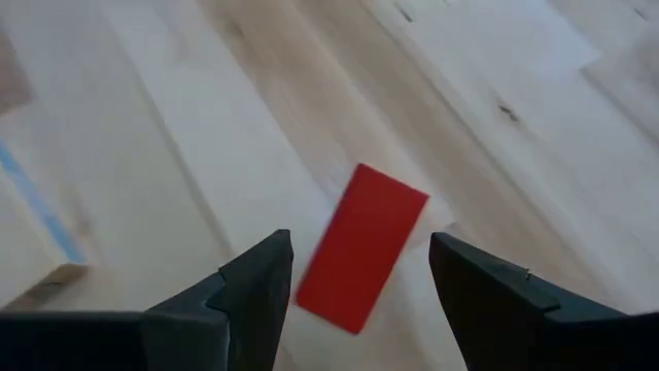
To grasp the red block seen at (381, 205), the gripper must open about 3 cm.
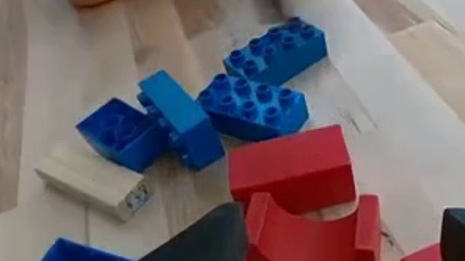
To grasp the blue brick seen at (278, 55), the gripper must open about 3 cm.
